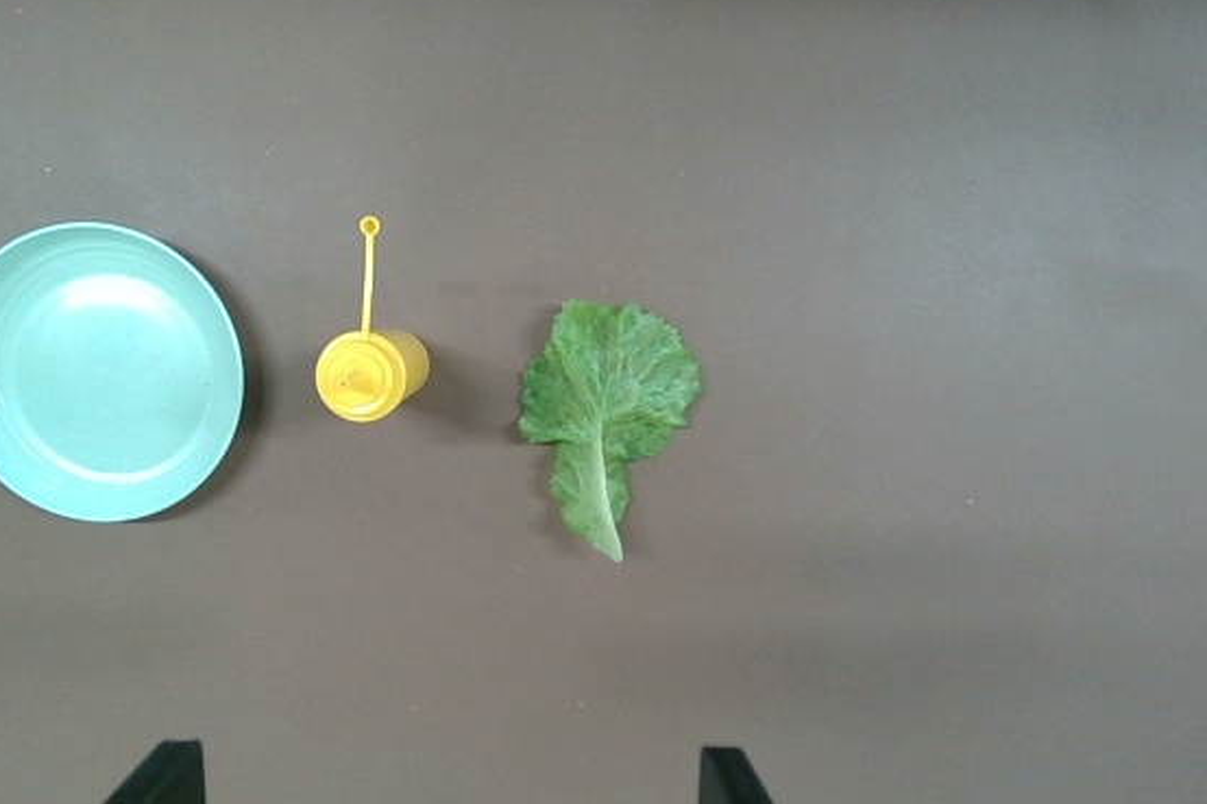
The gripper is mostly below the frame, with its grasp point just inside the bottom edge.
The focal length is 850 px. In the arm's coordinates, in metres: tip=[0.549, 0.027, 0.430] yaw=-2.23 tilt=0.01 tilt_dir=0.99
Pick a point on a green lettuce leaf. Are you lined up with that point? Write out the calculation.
Green lettuce leaf: at (608, 395)
Going straight down, the gripper lands at: (497, 472)
Gap right in the image: about 0.075 m
Gap up in the image: about 0.055 m
Image right, in the arm's axes = (cos(yaw), sin(yaw)) = (cos(-2.23), sin(-2.23)) = (-0.612, -0.790)
Image up, in the arm's axes = (-sin(yaw), cos(yaw)) = (0.790, -0.612)
Move = gap right * image right + gap up * image up = 0.075 * (-0.612, -0.790) + 0.055 * (0.790, -0.612) = (-0.002, -0.093) m
Target = tip + move = (0.549, 0.027) + (-0.002, -0.093) = (0.547, -0.066) m
Distance to move = sqrt((-0.002)^2 + (-0.093)^2) = 0.093 m
Lined up (within 0.02 m)? 0.093 >= 0.02, so no
